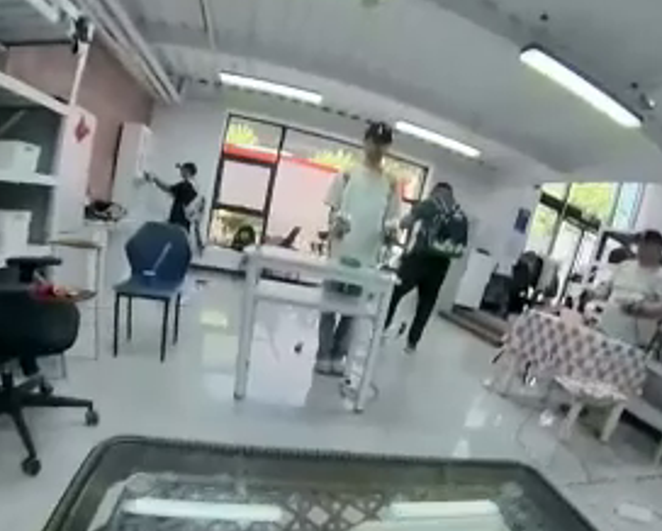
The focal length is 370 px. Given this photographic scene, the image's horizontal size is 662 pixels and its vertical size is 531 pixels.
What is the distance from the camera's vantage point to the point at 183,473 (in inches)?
14.70

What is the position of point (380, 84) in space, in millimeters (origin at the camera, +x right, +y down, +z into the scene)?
(556, -2214, 4468)

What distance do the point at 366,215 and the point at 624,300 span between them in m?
2.10

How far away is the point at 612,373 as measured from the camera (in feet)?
6.40

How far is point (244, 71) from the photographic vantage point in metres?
4.85

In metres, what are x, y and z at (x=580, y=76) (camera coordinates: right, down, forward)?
(1.723, -1.493, 2.349)

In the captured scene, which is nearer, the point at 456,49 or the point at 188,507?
the point at 188,507

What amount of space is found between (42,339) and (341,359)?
1.88m

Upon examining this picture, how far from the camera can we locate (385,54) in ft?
12.54

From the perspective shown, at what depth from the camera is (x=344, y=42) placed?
3.81 m

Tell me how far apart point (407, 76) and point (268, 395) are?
12.465ft

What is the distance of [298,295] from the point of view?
219.3 cm

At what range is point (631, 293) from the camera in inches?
92.91

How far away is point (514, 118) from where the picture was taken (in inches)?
162.65

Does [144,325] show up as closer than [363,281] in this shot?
No

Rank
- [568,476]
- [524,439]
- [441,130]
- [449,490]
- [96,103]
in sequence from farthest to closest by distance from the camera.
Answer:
1. [441,130]
2. [96,103]
3. [524,439]
4. [568,476]
5. [449,490]

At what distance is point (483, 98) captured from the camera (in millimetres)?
4010

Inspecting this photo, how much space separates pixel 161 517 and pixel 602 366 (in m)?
2.55

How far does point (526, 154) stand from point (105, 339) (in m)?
5.24

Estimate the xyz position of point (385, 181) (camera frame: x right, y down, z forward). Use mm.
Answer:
(352, -562, 2484)

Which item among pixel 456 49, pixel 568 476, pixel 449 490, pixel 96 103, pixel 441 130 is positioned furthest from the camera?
pixel 441 130

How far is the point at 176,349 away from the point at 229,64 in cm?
375.5

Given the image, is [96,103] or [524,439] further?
[96,103]
